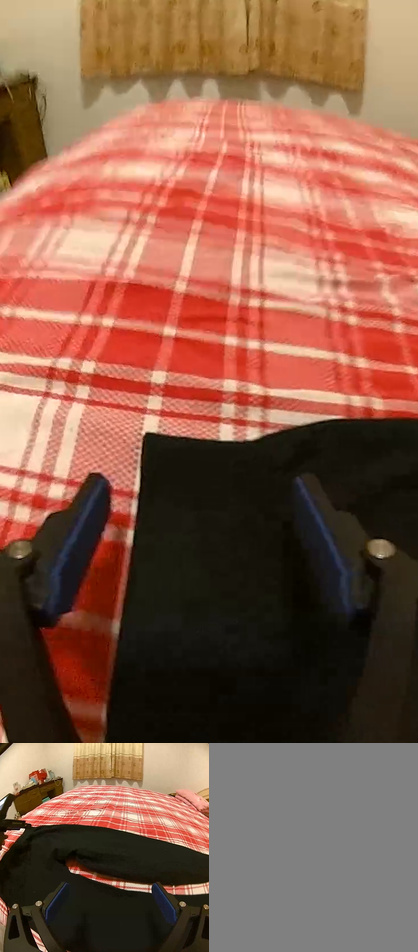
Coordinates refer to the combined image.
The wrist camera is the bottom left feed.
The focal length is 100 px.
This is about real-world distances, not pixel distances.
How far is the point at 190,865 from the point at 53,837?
39.5 cm

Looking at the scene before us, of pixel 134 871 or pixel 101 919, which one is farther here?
pixel 134 871

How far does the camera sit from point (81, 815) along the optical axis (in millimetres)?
396

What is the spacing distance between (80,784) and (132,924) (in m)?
2.470

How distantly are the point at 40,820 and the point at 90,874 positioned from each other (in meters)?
0.392

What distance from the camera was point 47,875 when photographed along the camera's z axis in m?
0.179

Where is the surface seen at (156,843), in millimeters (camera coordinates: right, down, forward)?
(149, -14, 254)

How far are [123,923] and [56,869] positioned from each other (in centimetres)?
16.6

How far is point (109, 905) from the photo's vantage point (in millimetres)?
139

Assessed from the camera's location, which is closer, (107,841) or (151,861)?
(151,861)

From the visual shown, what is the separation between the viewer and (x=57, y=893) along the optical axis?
0.266 ft

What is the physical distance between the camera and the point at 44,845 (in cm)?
23.9

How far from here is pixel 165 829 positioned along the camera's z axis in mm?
322

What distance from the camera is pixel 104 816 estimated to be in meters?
0.381

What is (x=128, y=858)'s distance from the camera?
208 millimetres

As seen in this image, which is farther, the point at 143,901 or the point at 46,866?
the point at 46,866

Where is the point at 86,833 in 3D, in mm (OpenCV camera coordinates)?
(-54, -41, 283)

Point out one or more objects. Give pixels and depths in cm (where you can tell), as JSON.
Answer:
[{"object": "brown dresser", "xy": [37, 796], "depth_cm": 129.3}, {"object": "pink folded cloth", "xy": [196, 802]}, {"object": "red plaid bed", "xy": [125, 810], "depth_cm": 43.4}]
